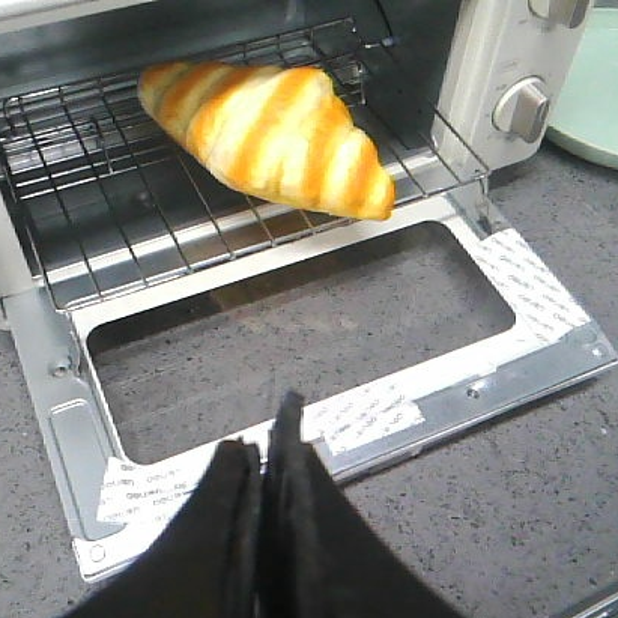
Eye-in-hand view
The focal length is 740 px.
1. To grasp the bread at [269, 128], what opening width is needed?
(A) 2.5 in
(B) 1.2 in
A
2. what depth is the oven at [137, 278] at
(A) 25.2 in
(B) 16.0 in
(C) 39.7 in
B
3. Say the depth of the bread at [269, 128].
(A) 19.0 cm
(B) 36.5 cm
B
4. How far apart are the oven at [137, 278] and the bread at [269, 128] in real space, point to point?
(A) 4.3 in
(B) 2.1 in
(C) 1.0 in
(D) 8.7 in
A
